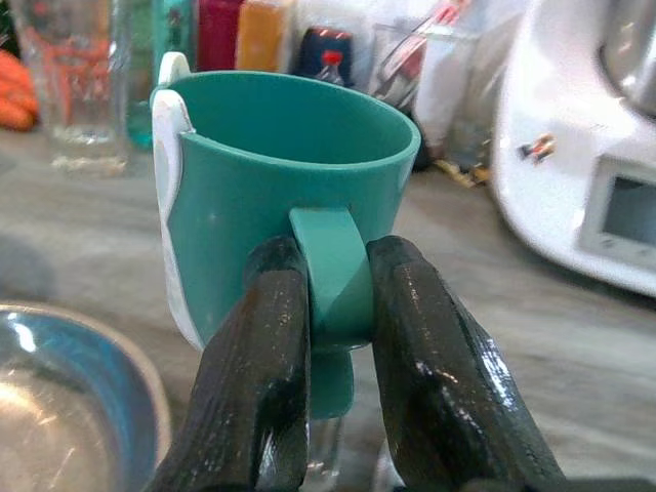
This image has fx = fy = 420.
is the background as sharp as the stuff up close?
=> no, the background looks blurrier than the mug and gripper up close.
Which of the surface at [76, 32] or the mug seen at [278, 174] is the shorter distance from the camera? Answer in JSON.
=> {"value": "mug seen at [278, 174]"}
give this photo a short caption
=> robot gripper holding a green mug by its handle
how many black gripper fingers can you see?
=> there are two black gripper fingers.
